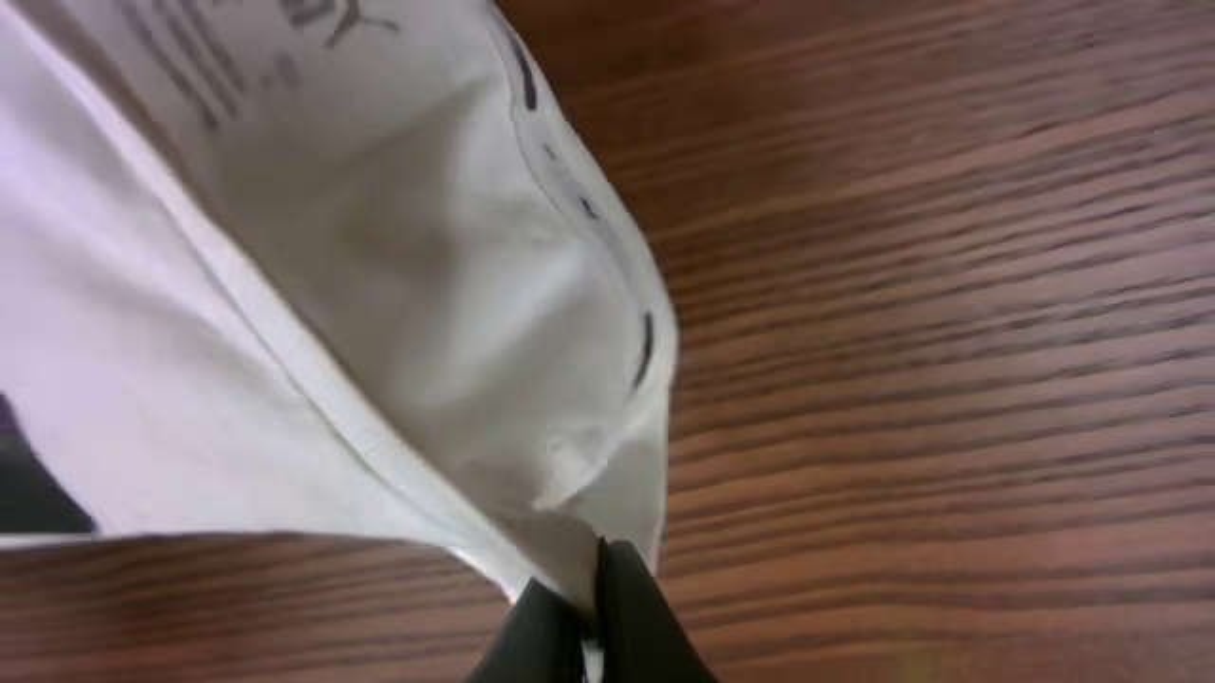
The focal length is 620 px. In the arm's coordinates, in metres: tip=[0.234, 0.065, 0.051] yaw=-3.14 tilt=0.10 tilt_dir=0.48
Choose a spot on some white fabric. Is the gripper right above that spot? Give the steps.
White fabric: at (361, 285)
Where the gripper would land: (624, 370)
Gap right in the picture: about -0.066 m
Gap up in the picture: about 0.017 m
Picture right, in the arm's axes = (cos(yaw), sin(yaw)) = (cos(-3.14), sin(-3.14)) = (-1.000, -0.002)
Picture up, in the arm's axes = (-sin(yaw), cos(yaw)) = (0.002, -1.000)
Move = gap right * picture right + gap up * picture up = -0.066 * (-1.000, -0.002) + 0.017 * (0.002, -1.000) = (0.066, -0.017) m
Goal = tip + move = (0.234, 0.065) + (0.066, -0.017) = (0.300, 0.048) m
Distance to move = sqrt(0.066^2 + (-0.017)^2) = 0.068 m
Lined up (within 0.02 m)? 0.068 >= 0.02, so no
